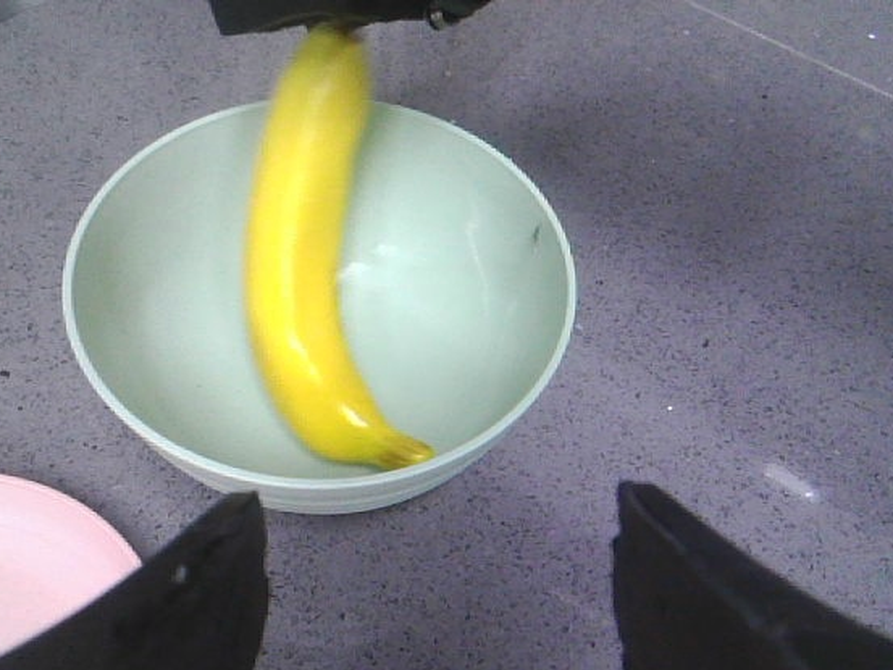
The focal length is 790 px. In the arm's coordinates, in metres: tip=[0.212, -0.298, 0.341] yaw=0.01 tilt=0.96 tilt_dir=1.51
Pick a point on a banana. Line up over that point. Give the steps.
Banana: pixel (306, 267)
Going straight down, the gripper lands: below the image
Offset right in the image ≈ -0.037 m
Offset up in the image ≈ 0.178 m
Image right, in the arm's axes = (cos(yaw), sin(yaw)) = (cos(0.01), sin(0.01)) = (1.000, 0.010)
Image up, in the arm's axes = (-sin(yaw), cos(yaw)) = (-0.010, 1.000)
Move = offset right × image right + offset up × image up = -0.037 × (1.000, 0.010) + 0.178 × (-0.010, 1.000) = (-0.039, 0.178) m
Target = tip + move = (0.212, -0.298) + (-0.039, 0.178) = (0.173, -0.120) m
Length of the move = √((-0.039)² + 0.178²) = 0.182 m
Lined up before the move (within 0.02 m)? 0.182 ≥ 0.02, so no
